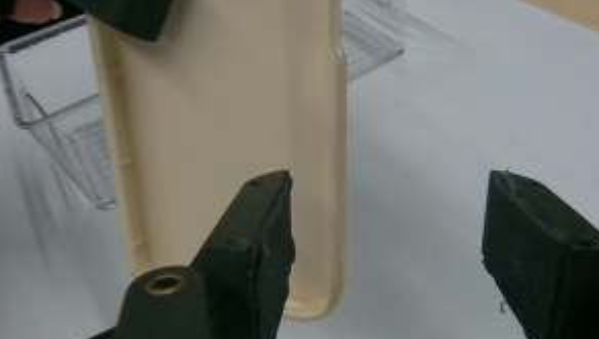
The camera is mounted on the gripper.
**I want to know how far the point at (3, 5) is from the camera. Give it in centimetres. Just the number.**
17.8

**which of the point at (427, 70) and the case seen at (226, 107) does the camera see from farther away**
point at (427, 70)

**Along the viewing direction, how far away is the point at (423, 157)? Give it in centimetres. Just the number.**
27.3

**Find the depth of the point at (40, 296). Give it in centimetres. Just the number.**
25.7

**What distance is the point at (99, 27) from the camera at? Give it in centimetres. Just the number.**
14.7

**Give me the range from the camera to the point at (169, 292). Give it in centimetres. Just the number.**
6.6

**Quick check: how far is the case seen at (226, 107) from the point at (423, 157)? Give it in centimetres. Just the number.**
16.0

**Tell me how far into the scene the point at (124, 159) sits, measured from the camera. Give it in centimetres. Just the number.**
16.2

